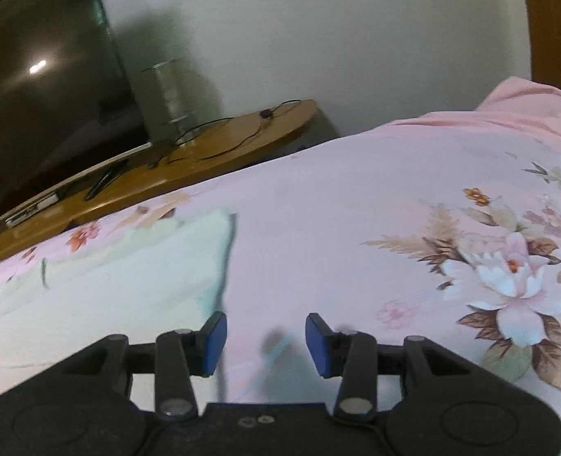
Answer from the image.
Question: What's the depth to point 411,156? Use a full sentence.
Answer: Point 411,156 lies at roughly 0.355 metres from the camera.

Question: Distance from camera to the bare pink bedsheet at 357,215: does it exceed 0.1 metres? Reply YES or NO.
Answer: YES.

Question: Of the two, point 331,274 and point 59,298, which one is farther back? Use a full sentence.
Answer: In this photo, of point 331,274 and point 59,298, the more distant one is point 59,298.

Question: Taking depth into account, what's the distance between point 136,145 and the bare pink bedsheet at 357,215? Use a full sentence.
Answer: The actual distance between point 136,145 and the bare pink bedsheet at 357,215 is close to 0.728 metres.

